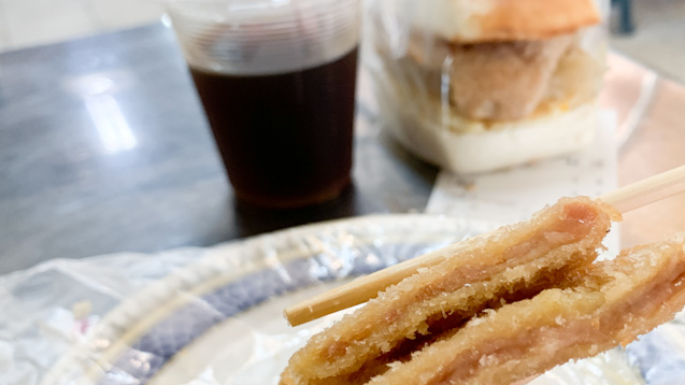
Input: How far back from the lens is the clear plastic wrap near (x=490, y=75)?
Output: 38.8 cm
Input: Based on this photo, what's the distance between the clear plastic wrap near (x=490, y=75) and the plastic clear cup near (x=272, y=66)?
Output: 9.7 cm
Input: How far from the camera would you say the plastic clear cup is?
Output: 34.7 cm
